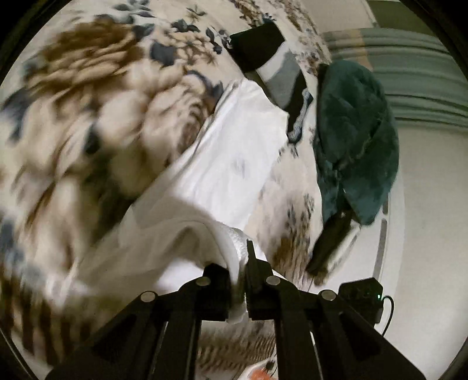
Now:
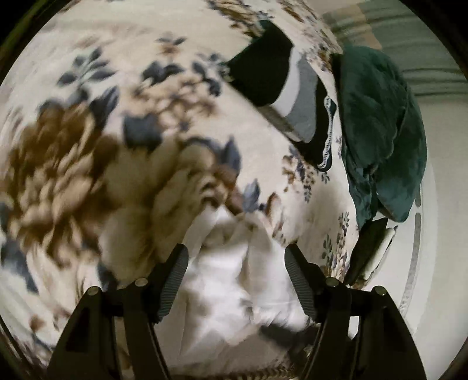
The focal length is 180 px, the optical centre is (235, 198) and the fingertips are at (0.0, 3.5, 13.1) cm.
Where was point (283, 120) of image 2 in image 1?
[264, 84]
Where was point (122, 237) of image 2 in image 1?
[121, 111]
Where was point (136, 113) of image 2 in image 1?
[162, 42]
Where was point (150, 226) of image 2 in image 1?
[147, 113]
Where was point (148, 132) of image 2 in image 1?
[167, 55]
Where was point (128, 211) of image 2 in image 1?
[135, 95]
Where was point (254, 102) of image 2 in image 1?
[242, 69]
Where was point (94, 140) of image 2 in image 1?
[129, 46]
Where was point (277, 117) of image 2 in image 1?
[259, 81]
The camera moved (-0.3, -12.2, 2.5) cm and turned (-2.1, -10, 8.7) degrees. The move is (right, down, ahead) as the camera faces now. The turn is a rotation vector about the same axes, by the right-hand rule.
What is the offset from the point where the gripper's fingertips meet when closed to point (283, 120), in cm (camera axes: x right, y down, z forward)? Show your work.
In image 1: (264, 84)
Lens distortion: too large to triangulate
Depth: about 25.9 cm
Right of the camera: about 7.7 cm
Down from the camera: about -12.3 cm
Offset = (right, down, depth) - fingertips = (7.7, -12.3, 25.9) - (0.0, 3.5, 13.1) = (7.7, -15.8, 12.8) cm
Would the fingertips close on that exact spot? no
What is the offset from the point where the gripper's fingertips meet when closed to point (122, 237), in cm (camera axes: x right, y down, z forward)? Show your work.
In image 1: (121, 111)
Lens distortion: too large to triangulate
Depth: about 14.4 cm
Right of the camera: about -10.8 cm
Down from the camera: about 3.7 cm
Offset = (right, down, depth) - fingertips = (-10.8, 3.7, 14.4) - (0.0, 3.5, 13.1) = (-10.8, 0.2, 1.3) cm
Would the fingertips close on that exact spot? no
